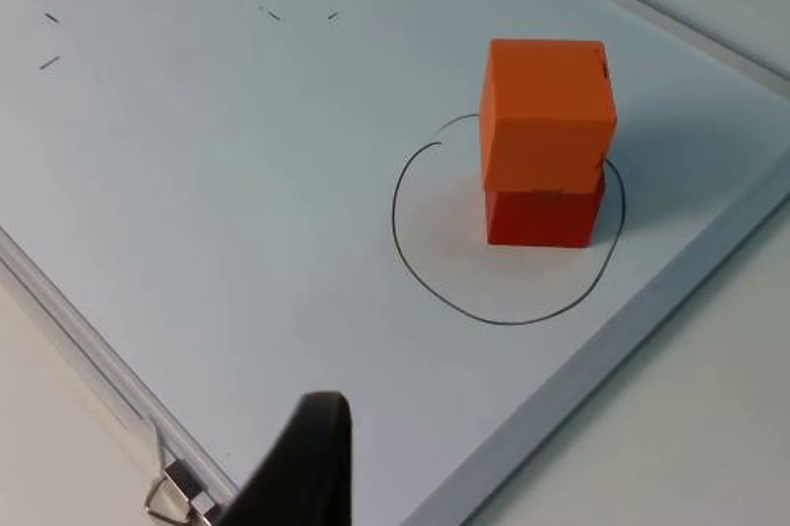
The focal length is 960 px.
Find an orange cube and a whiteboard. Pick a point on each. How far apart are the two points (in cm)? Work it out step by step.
Orange cube: at (545, 112), depth ≈ 40.1 cm
Whiteboard: at (182, 33), depth ≈ 58.2 cm
Gap in the image plane ≈ 20.0 cm
Depth gap = 58.2 - 40.1 = 18.1 cm
Distance = √(gap in the image plane² + depth gap²) = √(20.0² + 18.1²) = 27.0 cm
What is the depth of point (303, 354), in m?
0.440
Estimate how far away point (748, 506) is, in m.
0.399
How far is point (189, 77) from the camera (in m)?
0.557
